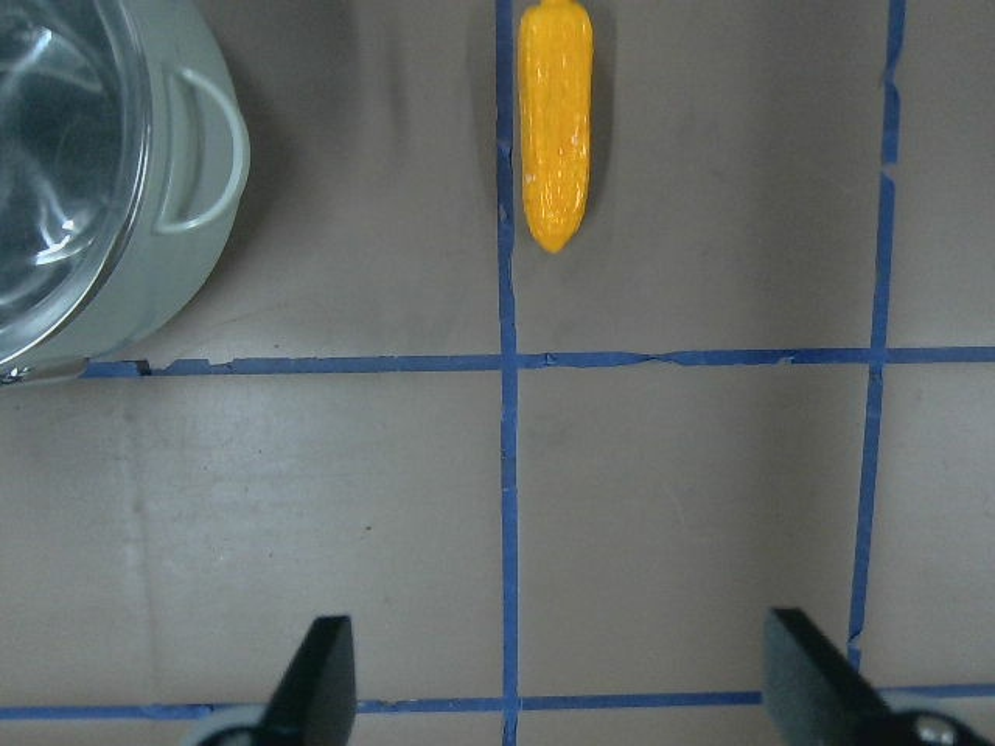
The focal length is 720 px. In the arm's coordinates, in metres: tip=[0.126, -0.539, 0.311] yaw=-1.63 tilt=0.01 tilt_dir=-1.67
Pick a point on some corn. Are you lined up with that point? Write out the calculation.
Corn: pixel (554, 34)
Where the gripper would land: (517, 418)
Gap right in the picture ≈ 0.021 m
Gap up in the picture ≈ 0.223 m
Picture right, in the arm's axes = (cos(yaw), sin(yaw)) = (cos(-1.63), sin(-1.63)) = (-0.059, -0.998)
Picture up, in the arm's axes = (-sin(yaw), cos(yaw)) = (0.998, -0.059)
Move = gap right × picture right + gap up × picture up = 0.021 × (-0.059, -0.998) + 0.223 × (0.998, -0.059) = (0.221, -0.034) m
Target = tip + move = (0.126, -0.539) + (0.221, -0.034) = (0.347, -0.573) m
Length of the move = √(0.221² + (-0.034)²) = 0.224 m
Lined up (within 0.02 m)? 0.224 ≥ 0.02, so no
